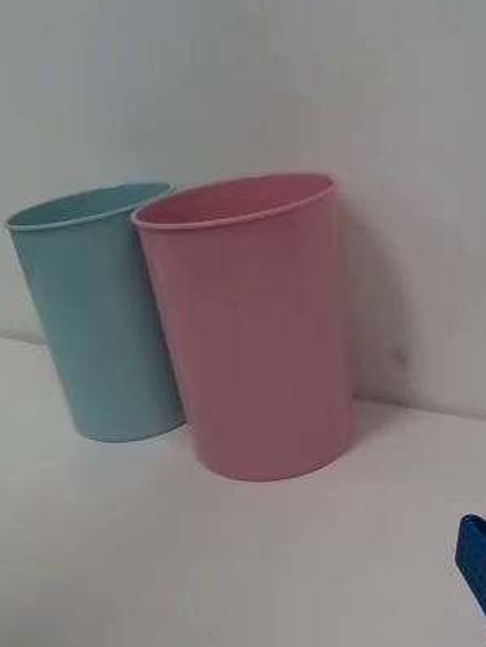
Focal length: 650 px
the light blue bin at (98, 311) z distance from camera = 0.575 meters
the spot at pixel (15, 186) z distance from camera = 0.828 meters
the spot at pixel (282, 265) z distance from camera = 0.471 meters
